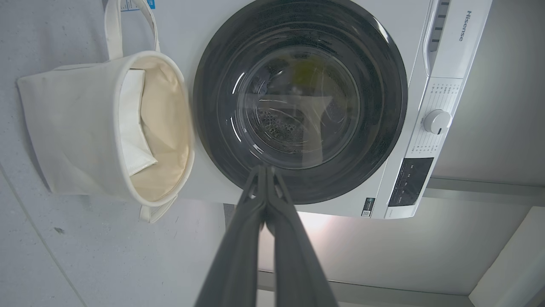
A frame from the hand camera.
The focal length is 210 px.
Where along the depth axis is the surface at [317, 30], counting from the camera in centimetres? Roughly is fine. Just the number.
42

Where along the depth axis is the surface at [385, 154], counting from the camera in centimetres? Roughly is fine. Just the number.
49

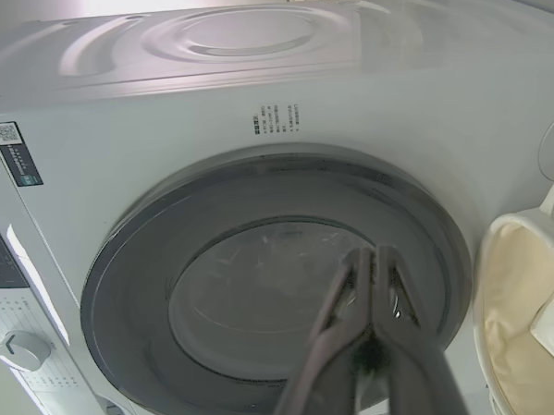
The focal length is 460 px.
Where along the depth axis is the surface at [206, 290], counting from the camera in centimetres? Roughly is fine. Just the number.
61

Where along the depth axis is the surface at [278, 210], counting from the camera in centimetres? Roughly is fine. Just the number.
51

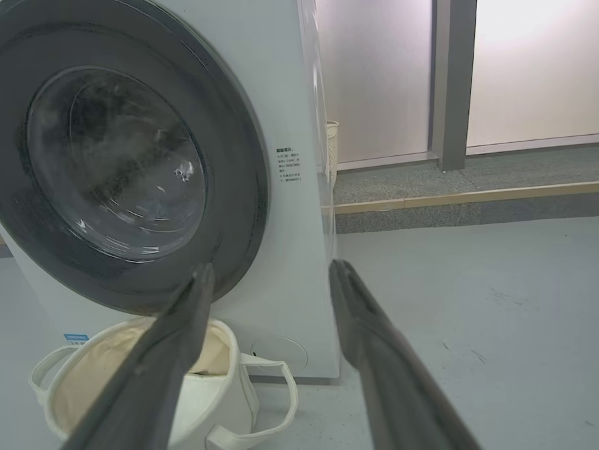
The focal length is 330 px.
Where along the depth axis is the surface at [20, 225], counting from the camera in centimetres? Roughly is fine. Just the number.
50

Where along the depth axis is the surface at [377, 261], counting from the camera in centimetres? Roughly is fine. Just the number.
103

